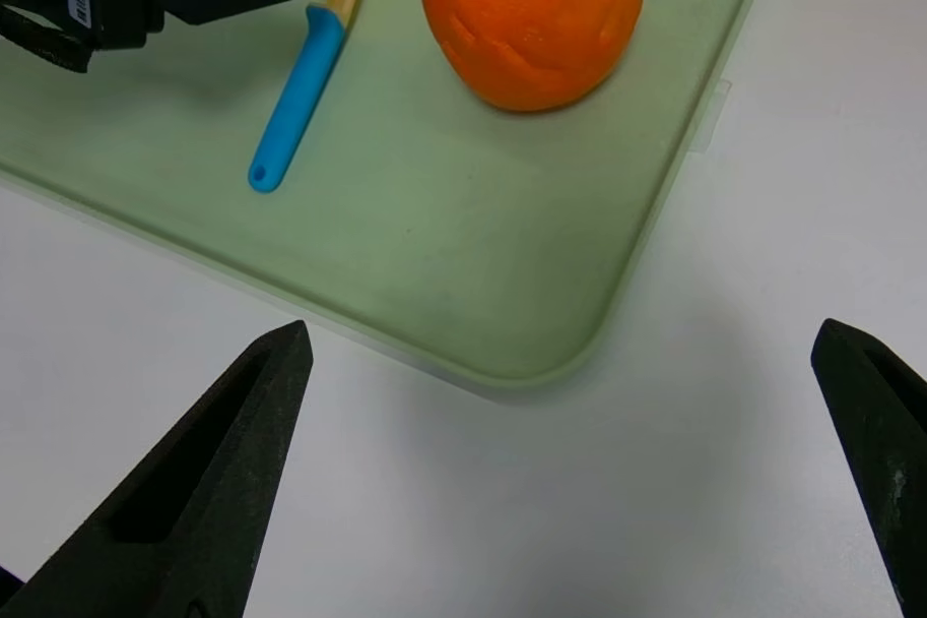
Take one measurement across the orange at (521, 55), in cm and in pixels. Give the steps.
Real size ≈ 5.9 cm
Edges: (445, 55), (620, 55)
Size in pixels = 620 - 445 = 175 px
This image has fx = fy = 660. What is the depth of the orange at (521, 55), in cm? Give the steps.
Depth = focal length · real size / size in pixels = 660 · 5.9 / 175 = 22.3 cm
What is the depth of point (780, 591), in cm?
20.1
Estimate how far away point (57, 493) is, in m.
0.264
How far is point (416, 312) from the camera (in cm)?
24.5
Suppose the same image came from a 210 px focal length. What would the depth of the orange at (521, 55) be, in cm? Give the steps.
Depth = focal length · real size / size in pixels = 210 · 5.9 / 175 = 7.1 cm
